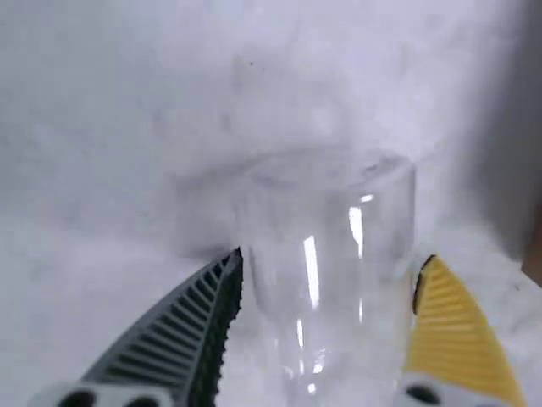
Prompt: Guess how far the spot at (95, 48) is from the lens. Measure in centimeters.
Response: The camera is 11.1 centimeters from the spot at (95, 48).

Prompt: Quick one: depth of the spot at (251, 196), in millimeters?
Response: That's 118 millimeters.

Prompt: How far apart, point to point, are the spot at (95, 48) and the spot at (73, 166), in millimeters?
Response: About 36 millimeters.

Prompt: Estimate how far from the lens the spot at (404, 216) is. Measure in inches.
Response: Estimated at 4.8 inches.

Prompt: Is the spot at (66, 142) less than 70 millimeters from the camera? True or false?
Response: False

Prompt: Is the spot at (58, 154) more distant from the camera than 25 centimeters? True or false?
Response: False

